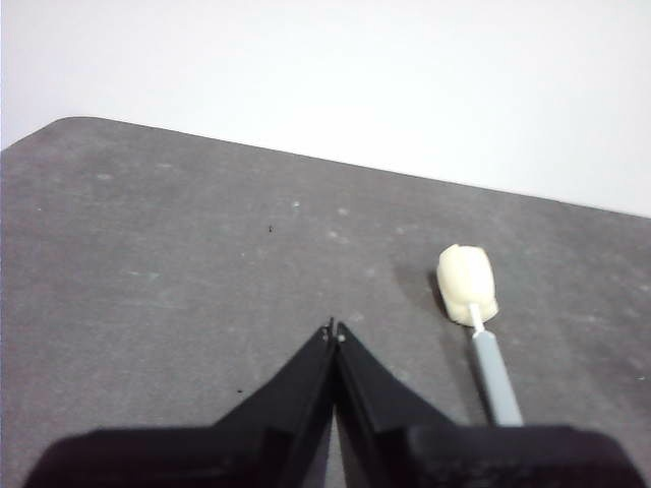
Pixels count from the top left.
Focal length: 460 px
Prompt: How should I move, left or right, to get my gripper in line with the cup brush seen at (470, 306)?
Response: That's right.

Prompt: The cup brush seen at (470, 306) is how far from the camera?
Response: It's roughly 448mm from the lens.

